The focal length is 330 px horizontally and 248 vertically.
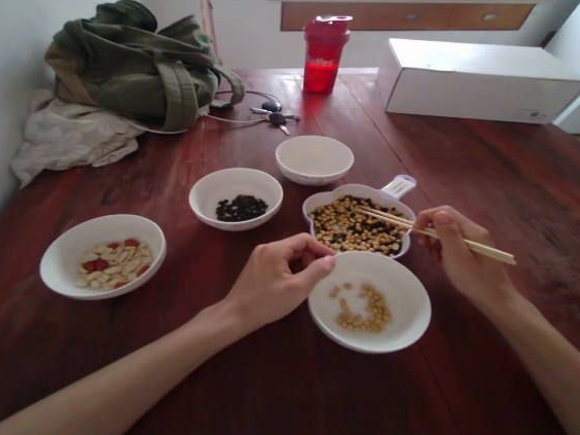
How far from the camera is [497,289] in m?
0.344

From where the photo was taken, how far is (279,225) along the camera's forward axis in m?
0.474

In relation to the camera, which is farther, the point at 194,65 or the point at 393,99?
the point at 393,99

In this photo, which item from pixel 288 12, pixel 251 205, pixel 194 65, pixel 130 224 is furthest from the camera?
pixel 288 12

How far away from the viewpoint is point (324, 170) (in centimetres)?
46.4

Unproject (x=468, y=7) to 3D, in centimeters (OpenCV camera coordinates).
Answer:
(101.6, -156.3, 159.0)

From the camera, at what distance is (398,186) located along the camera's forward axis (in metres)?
0.470

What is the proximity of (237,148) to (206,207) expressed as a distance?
184 mm

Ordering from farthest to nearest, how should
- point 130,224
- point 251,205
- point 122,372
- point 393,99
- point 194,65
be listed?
point 393,99, point 194,65, point 251,205, point 130,224, point 122,372

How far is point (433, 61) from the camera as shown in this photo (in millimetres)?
581

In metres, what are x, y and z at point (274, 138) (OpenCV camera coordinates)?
(-0.029, -0.197, 0.582)

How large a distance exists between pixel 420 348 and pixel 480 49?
0.749m

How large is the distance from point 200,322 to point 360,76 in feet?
2.693

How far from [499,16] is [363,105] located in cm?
189.4

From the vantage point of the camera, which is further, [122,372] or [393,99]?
[393,99]

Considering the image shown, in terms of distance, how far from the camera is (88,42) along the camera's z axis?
1.507ft

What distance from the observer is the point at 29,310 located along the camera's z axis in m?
0.373

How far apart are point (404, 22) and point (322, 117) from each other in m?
1.698

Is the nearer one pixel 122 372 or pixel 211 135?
pixel 122 372

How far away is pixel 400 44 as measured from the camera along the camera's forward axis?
2.117 ft

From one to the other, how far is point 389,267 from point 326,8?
1.927 metres

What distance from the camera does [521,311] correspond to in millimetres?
337

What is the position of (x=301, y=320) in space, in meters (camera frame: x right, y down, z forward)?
(0.012, 0.139, 0.382)
